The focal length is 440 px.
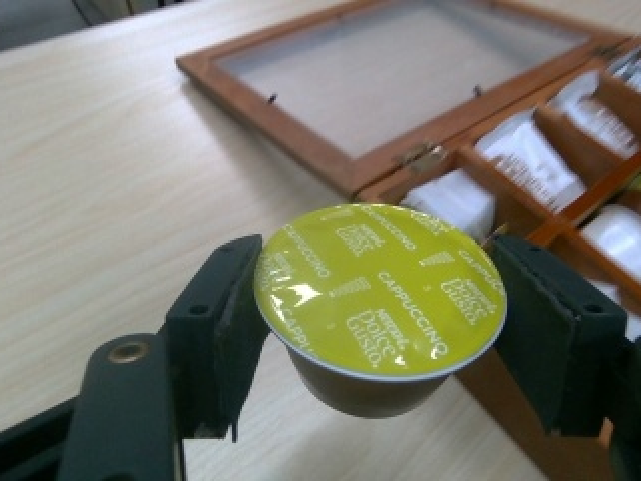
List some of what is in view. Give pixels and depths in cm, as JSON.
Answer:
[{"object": "coffee capsule", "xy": [377, 301], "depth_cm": 8.7}]

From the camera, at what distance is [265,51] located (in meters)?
0.325

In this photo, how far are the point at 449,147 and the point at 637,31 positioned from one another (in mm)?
336

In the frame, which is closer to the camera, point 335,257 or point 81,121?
point 335,257

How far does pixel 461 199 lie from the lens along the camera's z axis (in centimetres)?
20.7

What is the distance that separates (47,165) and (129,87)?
0.083 m

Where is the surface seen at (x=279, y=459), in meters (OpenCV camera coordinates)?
(-0.017, 0.090, 0.178)

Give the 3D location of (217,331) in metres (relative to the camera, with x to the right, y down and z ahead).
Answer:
(-0.017, 0.015, 0.071)

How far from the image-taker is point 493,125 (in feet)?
0.742

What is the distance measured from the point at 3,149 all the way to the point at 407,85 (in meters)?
0.271

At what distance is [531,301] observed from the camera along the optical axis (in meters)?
0.081

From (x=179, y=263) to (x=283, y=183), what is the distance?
0.078 meters

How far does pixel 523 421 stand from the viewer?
0.563ft

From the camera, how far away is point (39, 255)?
0.743 feet

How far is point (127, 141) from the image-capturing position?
0.908 feet

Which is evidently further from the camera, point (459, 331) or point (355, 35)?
point (355, 35)

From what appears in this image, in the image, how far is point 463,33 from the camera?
37.0 cm
